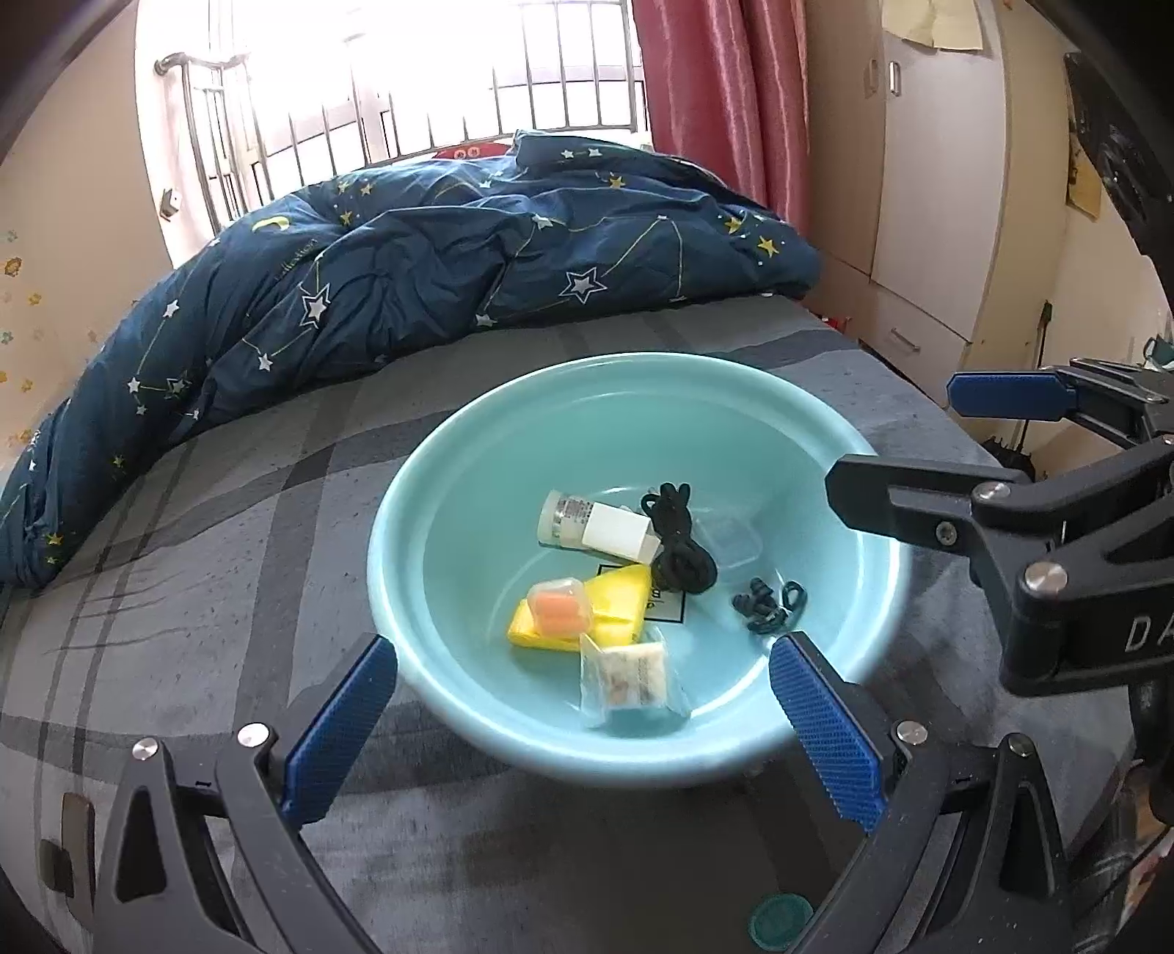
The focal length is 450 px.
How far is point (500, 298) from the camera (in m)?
0.510
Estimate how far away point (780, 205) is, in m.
0.854
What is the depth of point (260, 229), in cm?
44.6
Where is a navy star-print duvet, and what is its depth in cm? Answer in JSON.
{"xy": [360, 269], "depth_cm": 44.5}
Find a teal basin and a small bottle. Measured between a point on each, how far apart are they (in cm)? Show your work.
Teal basin: at (609, 428), depth ≈ 31.8 cm
Small bottle: at (569, 521), depth ≈ 29.2 cm
Difference in the image plane ≈ 7.1 cm
Depth difference = 31.8 − 29.2 = 2.6 cm
Straight-line distance = √(difference in the image plane² + depth difference²) = √(7.1² + 2.6²) = 7.6 cm
